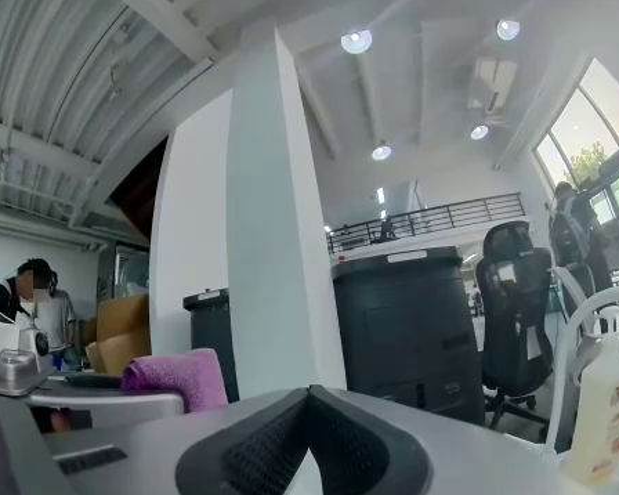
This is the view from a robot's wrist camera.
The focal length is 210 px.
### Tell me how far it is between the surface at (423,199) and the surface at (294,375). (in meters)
About 6.248 m

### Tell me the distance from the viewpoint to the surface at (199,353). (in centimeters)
About 13.4 cm

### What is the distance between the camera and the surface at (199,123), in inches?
About 63.7 in

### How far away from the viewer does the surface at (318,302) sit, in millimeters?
About 469 mm

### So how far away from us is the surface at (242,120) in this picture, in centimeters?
About 65.0 cm

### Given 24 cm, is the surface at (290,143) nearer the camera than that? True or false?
False

